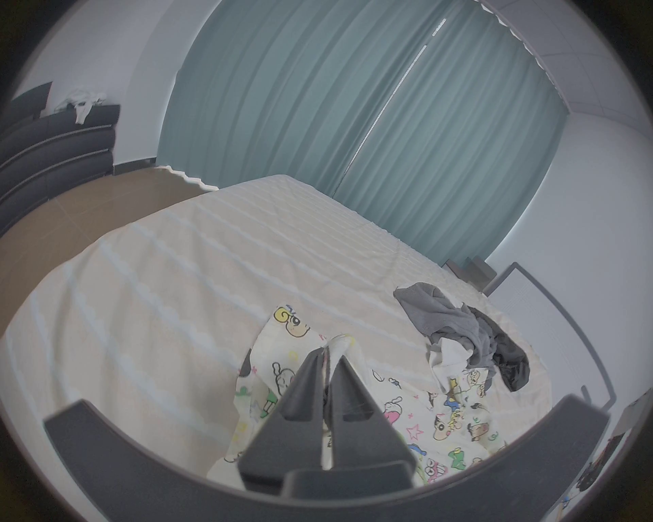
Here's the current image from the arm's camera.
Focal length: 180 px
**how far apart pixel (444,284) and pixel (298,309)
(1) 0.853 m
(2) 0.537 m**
(1) 0.853 m

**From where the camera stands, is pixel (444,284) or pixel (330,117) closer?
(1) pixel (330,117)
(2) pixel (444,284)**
(2) pixel (444,284)

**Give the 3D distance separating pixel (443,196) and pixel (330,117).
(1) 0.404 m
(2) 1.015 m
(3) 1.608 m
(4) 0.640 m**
(2) 1.015 m

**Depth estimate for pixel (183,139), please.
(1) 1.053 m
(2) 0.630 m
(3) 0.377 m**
(1) 1.053 m

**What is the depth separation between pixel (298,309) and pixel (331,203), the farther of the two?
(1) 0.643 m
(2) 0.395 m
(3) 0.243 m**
(1) 0.643 m

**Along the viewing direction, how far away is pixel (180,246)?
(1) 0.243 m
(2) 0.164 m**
(1) 0.243 m

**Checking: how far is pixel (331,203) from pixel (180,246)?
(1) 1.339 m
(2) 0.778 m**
(2) 0.778 m

